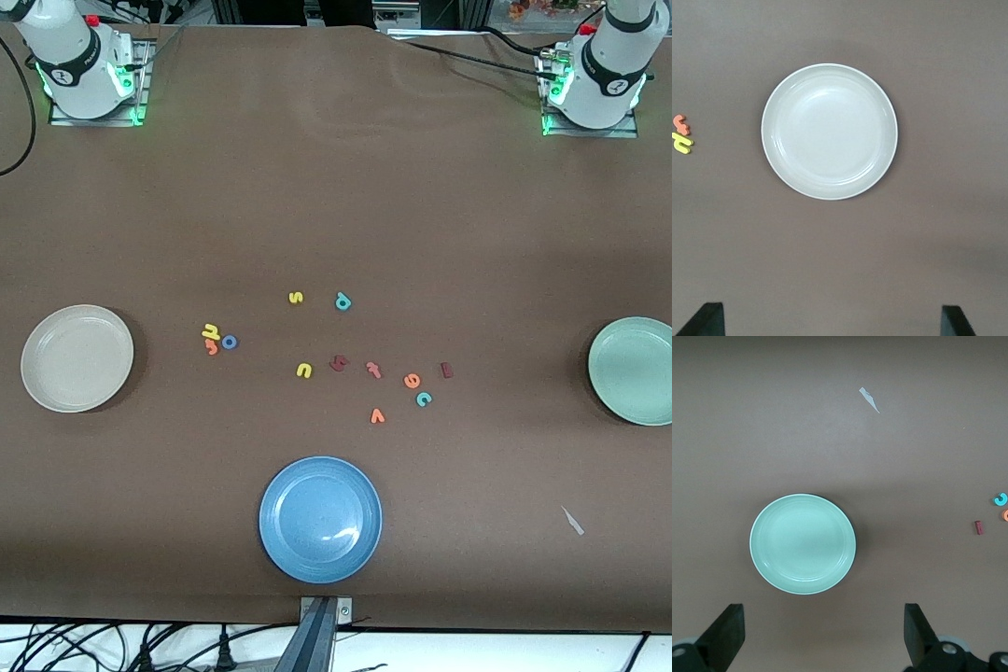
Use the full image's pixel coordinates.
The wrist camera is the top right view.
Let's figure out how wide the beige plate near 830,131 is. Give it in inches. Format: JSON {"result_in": 7.9}
